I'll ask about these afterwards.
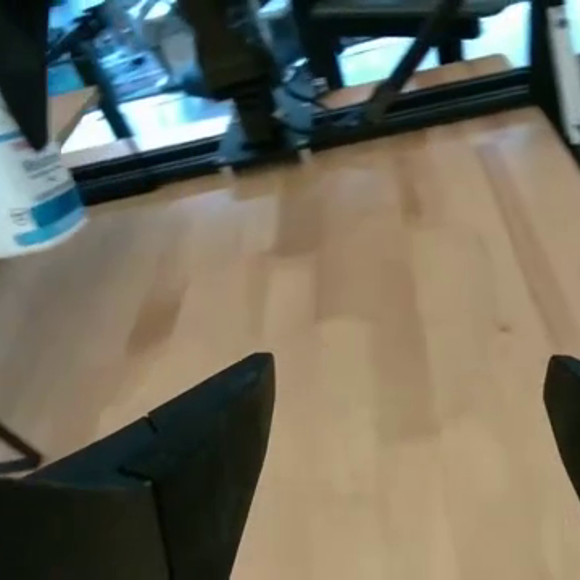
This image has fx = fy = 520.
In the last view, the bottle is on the left.
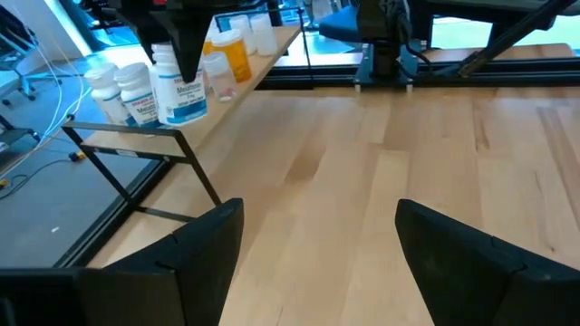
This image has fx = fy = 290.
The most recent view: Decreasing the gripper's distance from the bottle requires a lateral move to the left.
